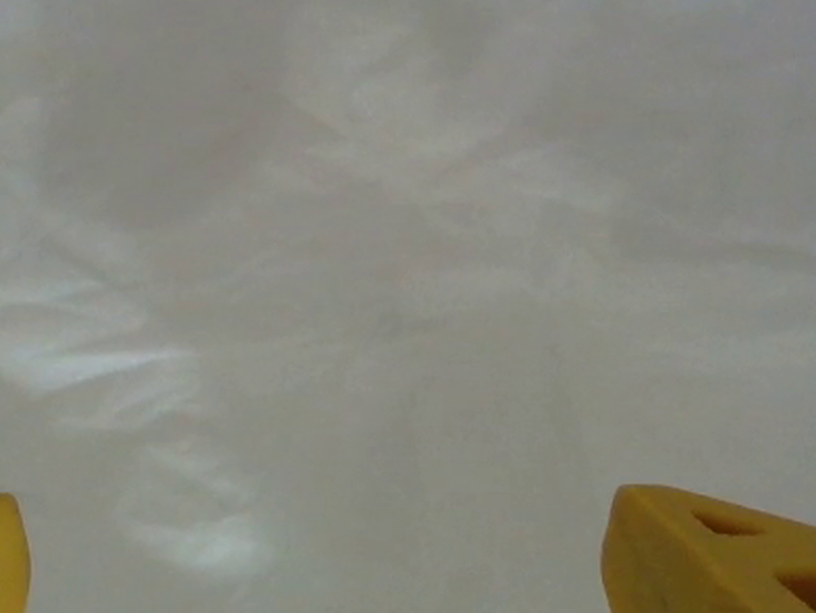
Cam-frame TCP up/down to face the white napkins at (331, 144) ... up
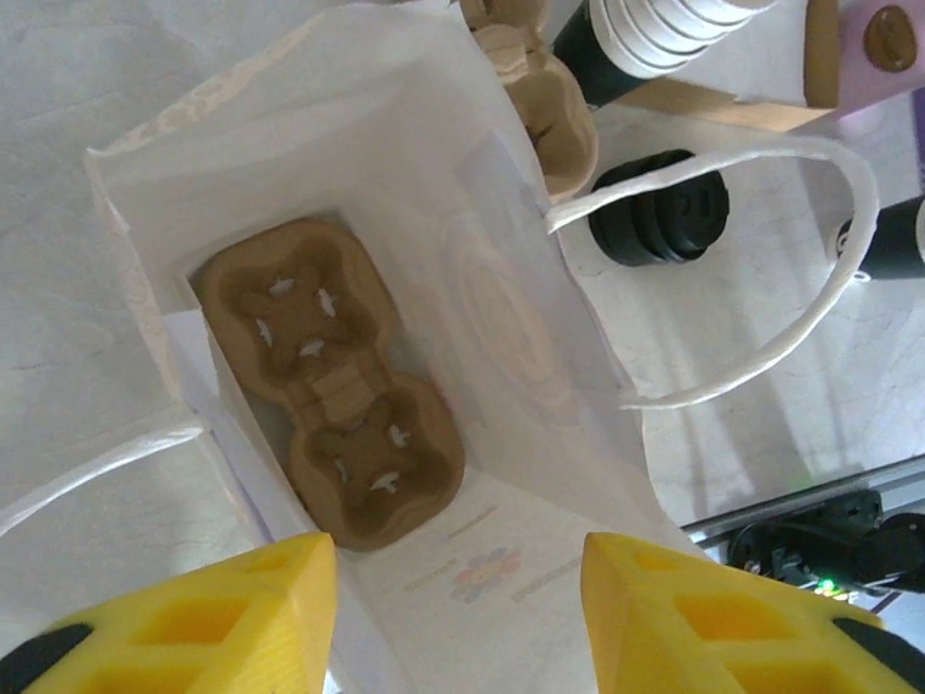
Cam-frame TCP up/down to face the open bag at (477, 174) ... up
